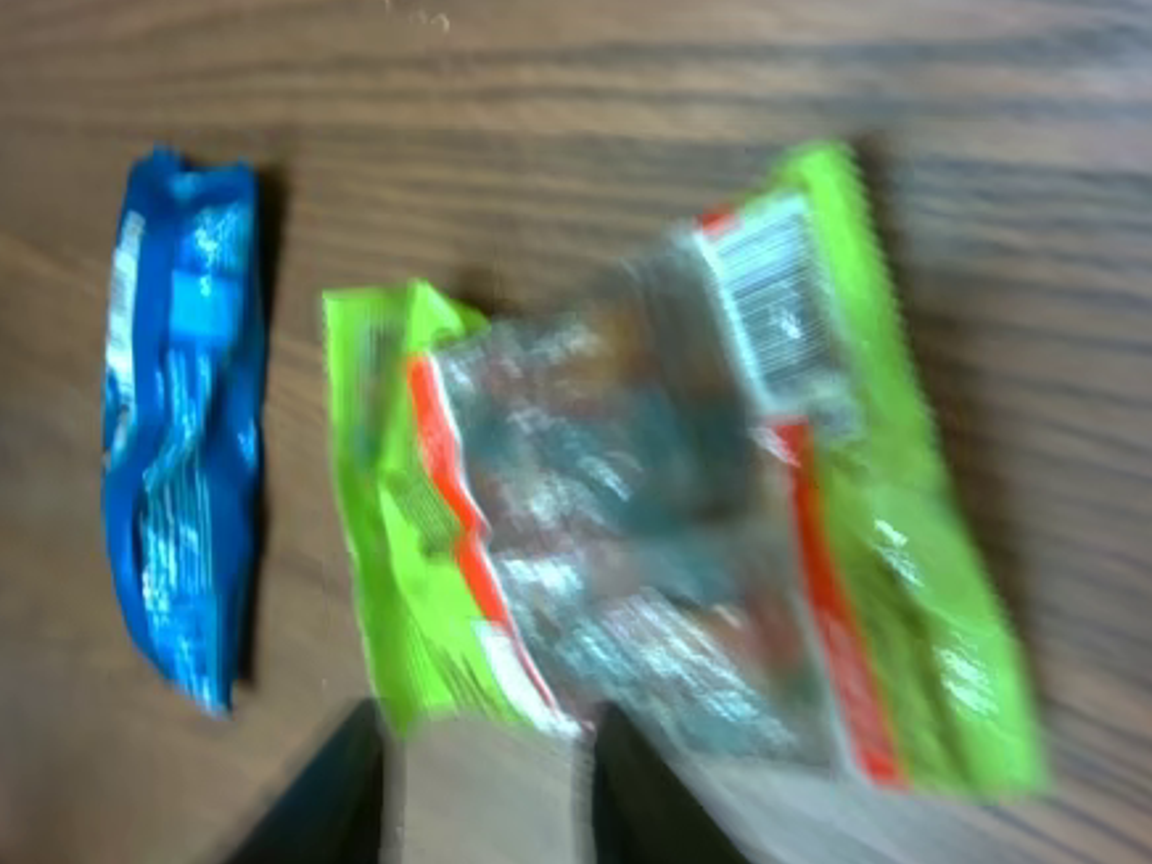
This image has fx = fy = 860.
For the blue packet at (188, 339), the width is five centimetres.
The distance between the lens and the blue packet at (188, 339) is twenty-five centimetres.
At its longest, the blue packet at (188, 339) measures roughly seventeen centimetres.
